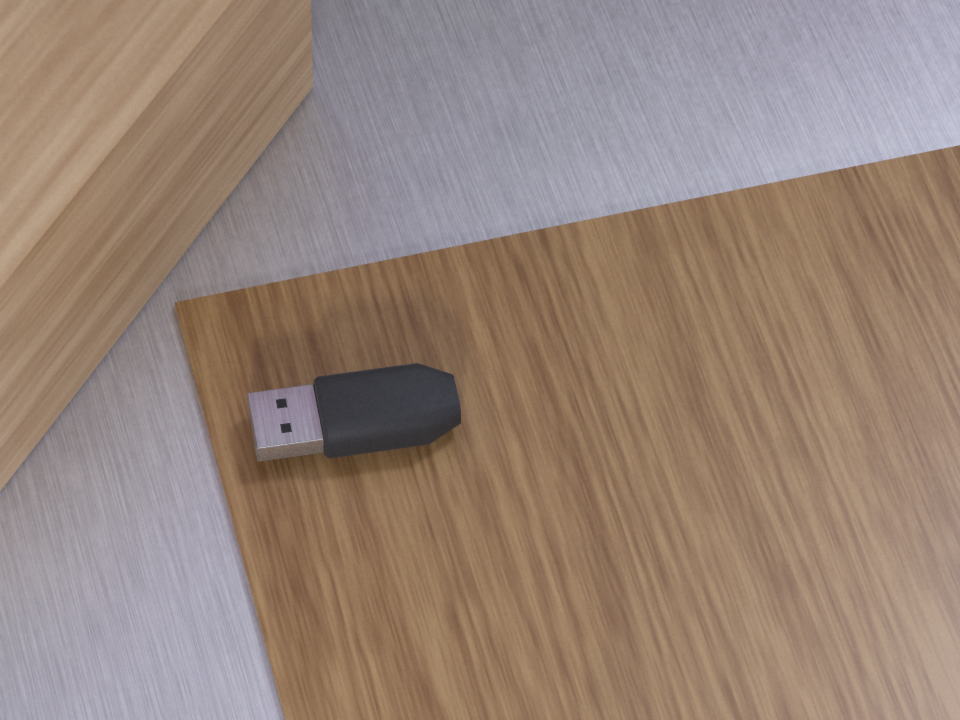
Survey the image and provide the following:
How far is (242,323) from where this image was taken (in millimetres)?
599

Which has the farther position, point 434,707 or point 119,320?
point 119,320

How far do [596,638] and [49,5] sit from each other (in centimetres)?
14.5

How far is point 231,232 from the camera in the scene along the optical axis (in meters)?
0.612

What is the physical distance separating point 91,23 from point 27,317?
0.055m

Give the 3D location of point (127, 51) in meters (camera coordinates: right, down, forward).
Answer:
(-0.061, -0.053, 0.570)

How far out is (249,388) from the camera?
1.938 ft

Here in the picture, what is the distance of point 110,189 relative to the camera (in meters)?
0.565

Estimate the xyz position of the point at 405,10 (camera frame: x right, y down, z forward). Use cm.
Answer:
(-1.5, -6.8, 64.5)

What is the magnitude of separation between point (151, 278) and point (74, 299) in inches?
1.20

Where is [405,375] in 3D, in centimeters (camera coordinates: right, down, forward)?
(-1.3, 0.3, 58.2)

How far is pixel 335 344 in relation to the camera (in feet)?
1.958

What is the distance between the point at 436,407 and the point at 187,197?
0.062 metres

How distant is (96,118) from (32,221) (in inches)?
0.94

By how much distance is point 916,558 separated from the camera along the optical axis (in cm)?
57.4

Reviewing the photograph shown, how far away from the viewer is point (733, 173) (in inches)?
24.55

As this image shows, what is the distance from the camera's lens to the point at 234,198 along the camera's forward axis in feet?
2.024

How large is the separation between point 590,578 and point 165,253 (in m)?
0.100

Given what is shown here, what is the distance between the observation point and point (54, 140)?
55.8cm
